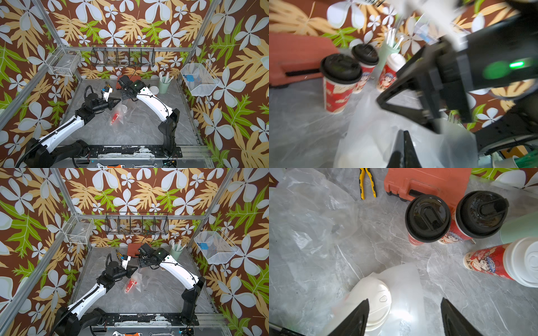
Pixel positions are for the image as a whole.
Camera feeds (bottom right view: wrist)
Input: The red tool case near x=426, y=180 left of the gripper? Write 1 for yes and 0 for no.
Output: 0
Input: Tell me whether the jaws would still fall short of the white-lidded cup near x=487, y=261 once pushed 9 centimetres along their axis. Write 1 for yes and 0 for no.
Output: 1
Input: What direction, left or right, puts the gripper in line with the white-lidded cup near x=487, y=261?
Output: right
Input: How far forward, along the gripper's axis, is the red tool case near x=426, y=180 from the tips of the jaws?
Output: 12.3 inches
